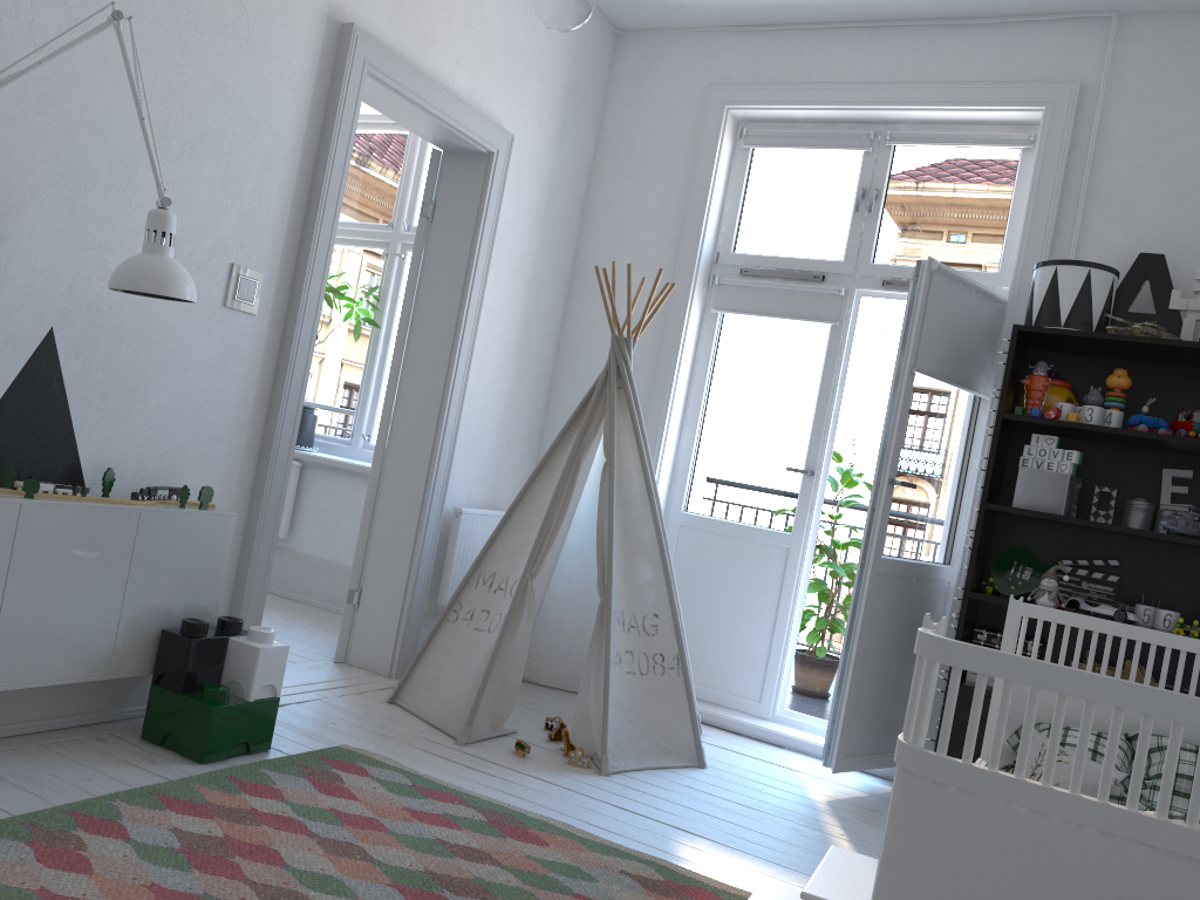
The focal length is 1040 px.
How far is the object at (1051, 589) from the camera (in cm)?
334.6
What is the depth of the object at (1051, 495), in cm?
348.0
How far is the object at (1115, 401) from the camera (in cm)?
342.2
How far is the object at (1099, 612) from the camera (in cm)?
337.7
